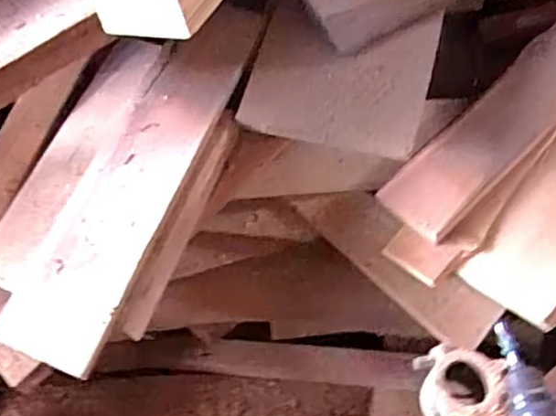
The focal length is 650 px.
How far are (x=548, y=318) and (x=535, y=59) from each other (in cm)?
46.5

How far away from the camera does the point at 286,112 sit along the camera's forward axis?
1023 millimetres

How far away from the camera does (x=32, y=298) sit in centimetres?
89.7

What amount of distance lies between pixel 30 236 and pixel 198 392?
1.541 feet

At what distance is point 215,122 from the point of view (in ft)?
3.303

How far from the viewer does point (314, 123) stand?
40.45 inches

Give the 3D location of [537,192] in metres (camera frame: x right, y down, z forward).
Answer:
(0.421, -0.026, 1.076)

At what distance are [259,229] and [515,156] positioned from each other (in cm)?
44.6

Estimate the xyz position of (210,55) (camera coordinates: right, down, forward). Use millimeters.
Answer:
(-108, -245, 1029)

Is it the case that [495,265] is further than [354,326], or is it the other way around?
[354,326]

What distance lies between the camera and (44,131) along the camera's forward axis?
3.300 ft

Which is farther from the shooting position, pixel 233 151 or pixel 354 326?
pixel 354 326

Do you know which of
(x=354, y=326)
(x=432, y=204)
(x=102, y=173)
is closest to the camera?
(x=102, y=173)

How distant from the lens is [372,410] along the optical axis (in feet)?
3.988

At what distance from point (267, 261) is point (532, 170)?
468mm

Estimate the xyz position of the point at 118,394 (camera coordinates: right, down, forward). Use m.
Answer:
(-0.303, 0.354, 1.235)

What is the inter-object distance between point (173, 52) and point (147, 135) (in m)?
0.159

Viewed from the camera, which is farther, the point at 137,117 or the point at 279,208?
the point at 279,208

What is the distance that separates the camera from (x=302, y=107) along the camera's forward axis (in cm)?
103.3

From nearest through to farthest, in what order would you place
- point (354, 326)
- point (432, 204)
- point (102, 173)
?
point (102, 173)
point (432, 204)
point (354, 326)

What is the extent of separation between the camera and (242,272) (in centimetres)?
113.6

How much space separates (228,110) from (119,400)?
0.606 meters

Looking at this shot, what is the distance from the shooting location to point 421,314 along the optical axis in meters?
1.070
